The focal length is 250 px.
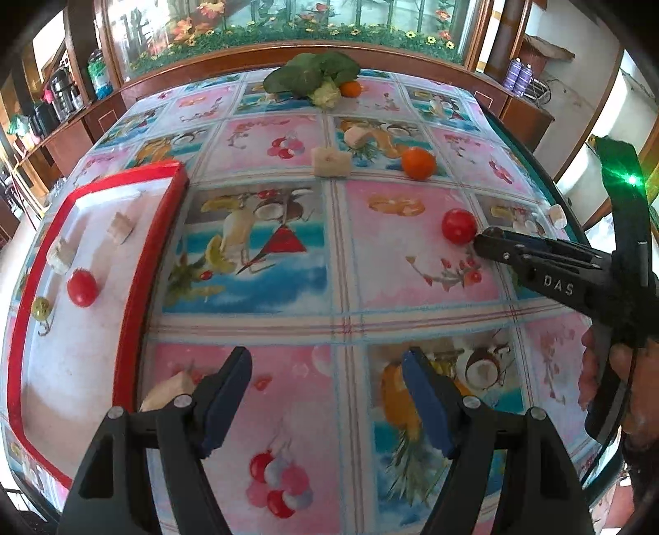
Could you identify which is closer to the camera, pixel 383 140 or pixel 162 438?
pixel 162 438

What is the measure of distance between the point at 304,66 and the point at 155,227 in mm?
300

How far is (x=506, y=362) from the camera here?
14.7 cm

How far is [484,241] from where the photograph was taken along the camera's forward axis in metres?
0.17

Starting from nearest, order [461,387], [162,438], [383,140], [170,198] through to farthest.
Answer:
[162,438]
[461,387]
[170,198]
[383,140]

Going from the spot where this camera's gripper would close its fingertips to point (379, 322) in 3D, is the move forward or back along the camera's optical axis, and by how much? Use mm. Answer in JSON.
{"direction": "forward", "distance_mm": 29}

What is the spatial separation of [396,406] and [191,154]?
12.45 inches

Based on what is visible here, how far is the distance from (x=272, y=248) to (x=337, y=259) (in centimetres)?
4.8

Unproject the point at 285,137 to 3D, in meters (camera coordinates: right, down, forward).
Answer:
(-0.046, -0.167, 0.252)

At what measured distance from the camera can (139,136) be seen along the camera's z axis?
27.2 cm

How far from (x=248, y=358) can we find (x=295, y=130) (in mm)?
264

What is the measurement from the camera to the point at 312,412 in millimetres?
132

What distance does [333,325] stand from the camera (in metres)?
0.16

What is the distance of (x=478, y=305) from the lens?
168 millimetres

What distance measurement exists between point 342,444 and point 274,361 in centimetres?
6.4

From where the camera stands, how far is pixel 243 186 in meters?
0.21

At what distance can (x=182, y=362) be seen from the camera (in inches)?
5.46

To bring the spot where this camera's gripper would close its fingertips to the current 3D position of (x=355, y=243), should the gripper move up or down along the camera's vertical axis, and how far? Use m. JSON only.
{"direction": "up", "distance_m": 0.065}

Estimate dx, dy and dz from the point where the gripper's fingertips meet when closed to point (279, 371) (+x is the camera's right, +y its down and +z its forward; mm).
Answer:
(-27, 18, 11)

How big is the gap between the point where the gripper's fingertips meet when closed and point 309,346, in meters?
0.02

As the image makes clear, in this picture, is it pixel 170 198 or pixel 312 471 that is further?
pixel 170 198

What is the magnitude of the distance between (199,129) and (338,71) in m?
0.21

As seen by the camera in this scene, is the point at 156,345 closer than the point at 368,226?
Yes

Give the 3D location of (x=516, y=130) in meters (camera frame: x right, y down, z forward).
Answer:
(1.037, -0.834, 0.894)

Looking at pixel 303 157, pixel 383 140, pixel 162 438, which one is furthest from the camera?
pixel 383 140

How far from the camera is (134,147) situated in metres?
0.26

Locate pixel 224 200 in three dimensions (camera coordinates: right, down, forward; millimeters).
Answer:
(-90, -73, 202)
